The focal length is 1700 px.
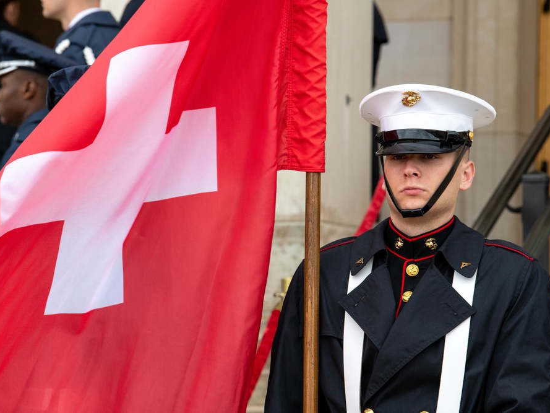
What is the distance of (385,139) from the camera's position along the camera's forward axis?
4.74 metres

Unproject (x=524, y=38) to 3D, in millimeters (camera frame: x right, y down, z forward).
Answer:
(1876, -1261, 12795)

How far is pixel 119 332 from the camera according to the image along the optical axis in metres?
4.68

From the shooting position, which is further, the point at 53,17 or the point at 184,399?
the point at 53,17

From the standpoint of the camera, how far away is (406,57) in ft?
43.6

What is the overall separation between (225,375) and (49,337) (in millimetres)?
488

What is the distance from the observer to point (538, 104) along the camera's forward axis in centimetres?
1283

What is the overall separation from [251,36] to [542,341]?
133cm

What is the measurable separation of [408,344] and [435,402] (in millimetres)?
170

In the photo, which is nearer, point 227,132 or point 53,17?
point 227,132

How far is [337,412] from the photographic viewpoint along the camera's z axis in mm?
4595

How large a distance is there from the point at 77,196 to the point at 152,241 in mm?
293

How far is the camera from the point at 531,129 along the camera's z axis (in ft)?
42.1

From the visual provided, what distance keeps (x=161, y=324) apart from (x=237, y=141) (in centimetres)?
60

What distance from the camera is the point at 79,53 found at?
886cm

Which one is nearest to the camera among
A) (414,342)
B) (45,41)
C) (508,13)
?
(414,342)

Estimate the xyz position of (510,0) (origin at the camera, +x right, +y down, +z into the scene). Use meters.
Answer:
(1.77, -1.54, 12.79)

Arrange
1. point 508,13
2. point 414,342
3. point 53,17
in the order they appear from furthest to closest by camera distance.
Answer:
point 508,13
point 53,17
point 414,342

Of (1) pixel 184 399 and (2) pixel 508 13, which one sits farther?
(2) pixel 508 13

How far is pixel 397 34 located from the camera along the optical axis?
43.7 feet

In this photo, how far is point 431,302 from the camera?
450 cm

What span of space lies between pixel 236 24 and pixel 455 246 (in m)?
0.93

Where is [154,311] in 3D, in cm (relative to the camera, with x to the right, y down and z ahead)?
(-33, 29, 471)
